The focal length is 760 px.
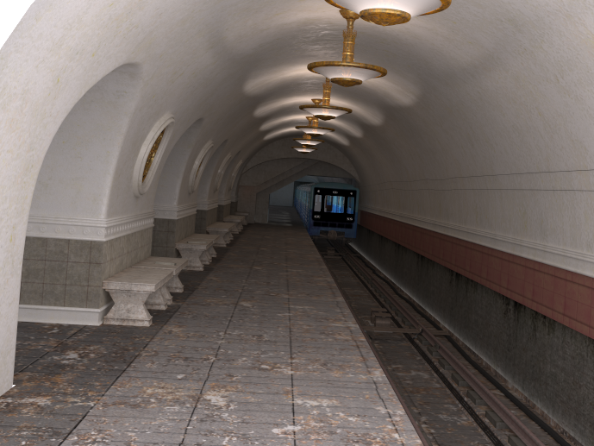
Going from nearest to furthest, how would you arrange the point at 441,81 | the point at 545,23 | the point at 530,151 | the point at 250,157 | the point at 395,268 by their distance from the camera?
the point at 545,23 < the point at 530,151 < the point at 441,81 < the point at 395,268 < the point at 250,157

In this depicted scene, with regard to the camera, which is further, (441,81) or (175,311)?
(441,81)

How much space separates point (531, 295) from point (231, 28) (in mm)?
5476

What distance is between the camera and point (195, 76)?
10.2 metres

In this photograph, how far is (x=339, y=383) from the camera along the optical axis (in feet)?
23.1

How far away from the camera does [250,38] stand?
10019mm

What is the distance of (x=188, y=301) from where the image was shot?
11243 mm

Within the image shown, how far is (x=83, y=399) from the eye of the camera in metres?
6.09

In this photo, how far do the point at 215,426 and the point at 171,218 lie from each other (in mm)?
9701

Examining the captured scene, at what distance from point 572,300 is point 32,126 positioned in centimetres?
645

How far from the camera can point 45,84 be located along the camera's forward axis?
222 inches

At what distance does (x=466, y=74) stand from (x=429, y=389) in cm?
473

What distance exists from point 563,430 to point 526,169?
3477 millimetres

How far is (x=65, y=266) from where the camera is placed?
904cm

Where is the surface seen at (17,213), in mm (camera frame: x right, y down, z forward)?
(-2136, -78, 6014)

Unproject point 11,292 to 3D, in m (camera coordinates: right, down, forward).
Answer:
(-2.20, 0.53, 6.11)

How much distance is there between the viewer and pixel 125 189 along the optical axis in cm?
987

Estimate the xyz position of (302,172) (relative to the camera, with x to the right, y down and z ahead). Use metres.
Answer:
(0.25, -2.40, 36.01)

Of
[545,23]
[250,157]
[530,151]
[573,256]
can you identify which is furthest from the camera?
[250,157]

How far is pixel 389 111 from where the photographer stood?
55.4 ft

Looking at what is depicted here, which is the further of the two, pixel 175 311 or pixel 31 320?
pixel 175 311

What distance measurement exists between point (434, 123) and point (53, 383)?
961 cm

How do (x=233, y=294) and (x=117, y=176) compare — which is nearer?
(x=117, y=176)
